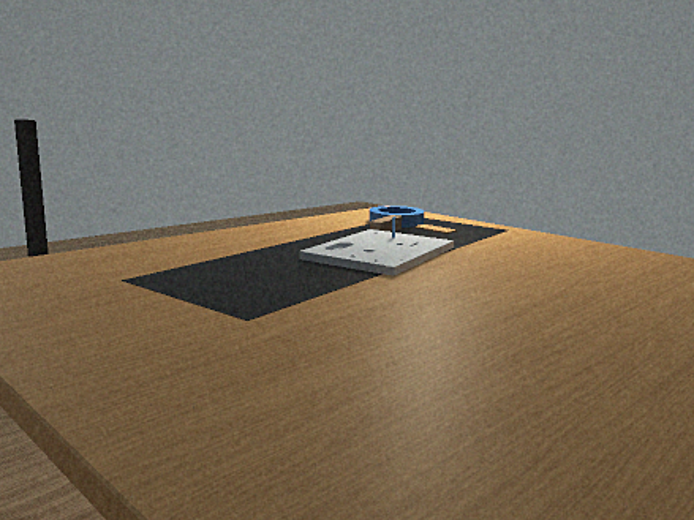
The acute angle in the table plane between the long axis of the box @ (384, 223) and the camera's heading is 32 degrees.
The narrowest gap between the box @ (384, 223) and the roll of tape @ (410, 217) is 1.1 centimetres.
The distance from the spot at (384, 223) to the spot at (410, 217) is 9.7 centimetres.
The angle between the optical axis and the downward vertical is 76 degrees.
